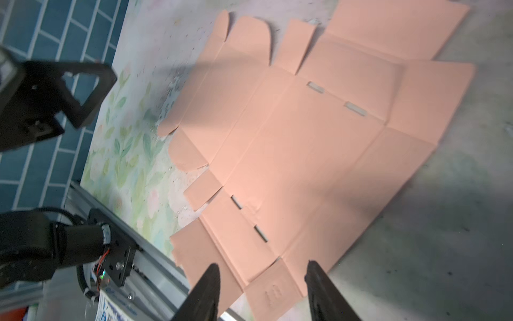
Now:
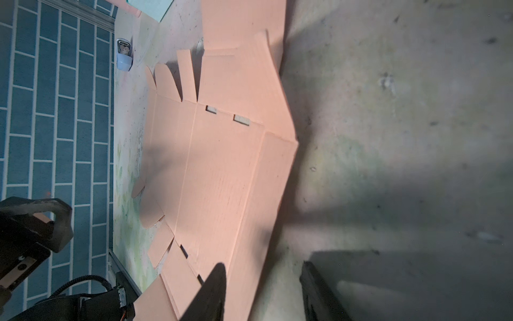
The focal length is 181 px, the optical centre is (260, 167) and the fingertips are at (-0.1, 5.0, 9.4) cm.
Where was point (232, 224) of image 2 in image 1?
[322, 190]
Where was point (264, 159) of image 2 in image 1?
[380, 146]
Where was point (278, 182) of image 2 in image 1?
[404, 168]
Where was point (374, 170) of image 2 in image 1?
[481, 179]
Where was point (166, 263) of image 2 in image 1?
[209, 209]
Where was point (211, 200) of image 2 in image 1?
[296, 164]
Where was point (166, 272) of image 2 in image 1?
[208, 217]
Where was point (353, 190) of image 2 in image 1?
[459, 188]
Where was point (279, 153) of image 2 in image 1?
[408, 147]
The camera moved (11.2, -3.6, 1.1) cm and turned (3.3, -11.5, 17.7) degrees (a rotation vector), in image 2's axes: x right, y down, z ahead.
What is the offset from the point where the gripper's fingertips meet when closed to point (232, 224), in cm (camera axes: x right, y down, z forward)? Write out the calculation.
Match in image 1: (322, 190)
Lens distortion: small
Corrected for the turn = (322, 190) rotated by (-3.3, 11.5, -17.7) degrees = (373, 175)
Disparity in x = 373 - 232 = 141 px
Pixels from centre = 373 - 260 = 113 px
Depth = (focal length · move right - pixels from centre · move ahead) / disparity = (181 · 11.2 - 113 · 1.1) / 141 = (2027.2 - 124.3) / 141 = 1902.9 / 141 = 13.5 cm
Right of the camera ≈ -2.1 cm
Down from the camera ≈ 4.0 cm
Offset = (right, down, depth) - fingertips = (-2.1, 4.0, 13.5) - (-0.1, 5.0, 9.4) = (-2.0, -1.0, 4.1) cm
If I closed now, would that point be between the fingertips? no
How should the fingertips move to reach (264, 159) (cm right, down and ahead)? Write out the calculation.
Match in image 1: (380, 146)
Lens distortion: small
Corrected for the turn = (380, 146) rotated by (-3.3, 11.5, -17.7) degrees = (425, 107)
Disparity in x = 425 - 264 = 161 px
Pixels from centre = 425 - 260 = 165 px
Depth = (focal length · move right - pixels from centre · move ahead) / disparity = (181 · 11.2 - 165 · 1.1) / 161 = (2027.2 - 181.5) / 161 = 1845.7 / 161 = 11.5 cm
Right of the camera = (x - centre x) · depth / focal length = (264 - 260) · 11.5 / 181 = 0.3 cm
Down from the camera = (y - centre y) · depth / focal length = (159 - 167) · 11.5 / 181 = -0.5 cm
Offset = (right, down, depth) - fingertips = (0.3, -0.5, 11.5) - (-0.1, 5.0, 9.4) = (0.4, -5.5, 2.1) cm
If I closed now, would that point be between the fingertips? no
